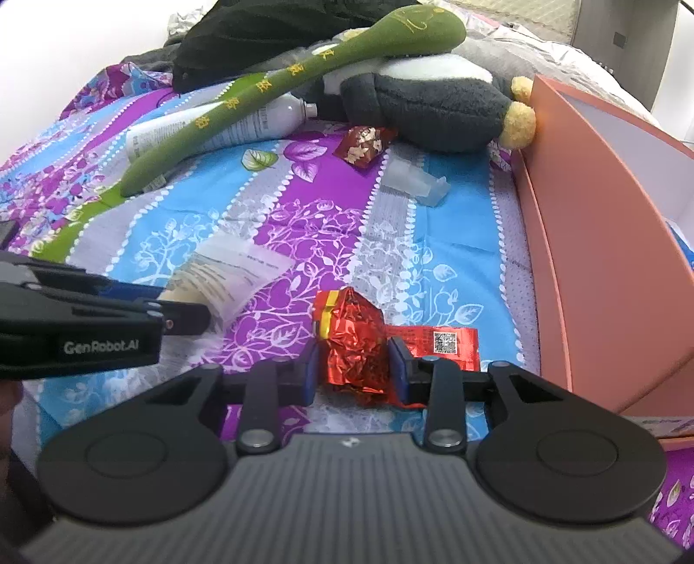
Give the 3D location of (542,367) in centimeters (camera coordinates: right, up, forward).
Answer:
(11.6, -6.1, 16.5)

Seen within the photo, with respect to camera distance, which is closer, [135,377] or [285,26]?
[135,377]

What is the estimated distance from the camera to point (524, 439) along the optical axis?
51mm

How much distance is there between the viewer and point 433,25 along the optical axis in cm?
28.0

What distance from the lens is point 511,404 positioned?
2.51 inches

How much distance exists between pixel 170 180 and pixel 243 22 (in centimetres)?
37.3

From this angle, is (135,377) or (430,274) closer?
(135,377)

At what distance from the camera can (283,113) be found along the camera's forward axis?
0.326 m

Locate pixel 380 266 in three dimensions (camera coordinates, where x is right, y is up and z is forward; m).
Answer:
(0.019, 0.001, 0.220)

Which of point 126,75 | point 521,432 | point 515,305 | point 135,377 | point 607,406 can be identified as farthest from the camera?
point 126,75

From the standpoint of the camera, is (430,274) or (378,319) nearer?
(378,319)

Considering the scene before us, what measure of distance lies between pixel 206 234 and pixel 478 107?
0.261m

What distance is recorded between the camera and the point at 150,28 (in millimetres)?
1097

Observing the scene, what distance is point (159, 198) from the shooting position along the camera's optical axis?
26.8 cm

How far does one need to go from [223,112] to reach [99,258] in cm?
18.8

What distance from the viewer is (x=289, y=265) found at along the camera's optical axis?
8.52 inches

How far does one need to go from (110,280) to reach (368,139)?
0.864 feet

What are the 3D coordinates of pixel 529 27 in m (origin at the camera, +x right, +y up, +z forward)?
(0.996, 1.348, 1.224)

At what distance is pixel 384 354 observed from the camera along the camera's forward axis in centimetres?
13.7

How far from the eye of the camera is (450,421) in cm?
6.2

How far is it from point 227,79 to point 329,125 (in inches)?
12.85

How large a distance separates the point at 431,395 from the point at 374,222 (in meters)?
0.192

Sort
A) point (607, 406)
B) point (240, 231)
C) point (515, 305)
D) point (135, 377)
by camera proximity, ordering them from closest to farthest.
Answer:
point (607, 406), point (135, 377), point (515, 305), point (240, 231)
